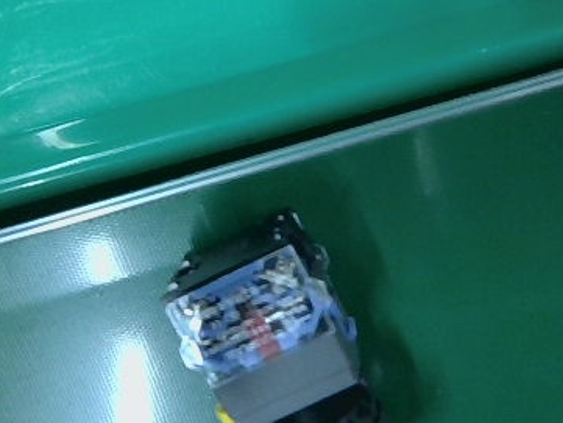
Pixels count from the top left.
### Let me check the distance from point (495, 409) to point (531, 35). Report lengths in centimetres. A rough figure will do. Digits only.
11

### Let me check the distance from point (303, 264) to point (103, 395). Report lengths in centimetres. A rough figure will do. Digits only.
7

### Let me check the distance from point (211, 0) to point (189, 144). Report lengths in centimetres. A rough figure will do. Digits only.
5

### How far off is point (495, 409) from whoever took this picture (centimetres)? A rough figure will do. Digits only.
20

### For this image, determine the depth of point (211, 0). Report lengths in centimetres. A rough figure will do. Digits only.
24

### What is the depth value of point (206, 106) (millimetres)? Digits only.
235

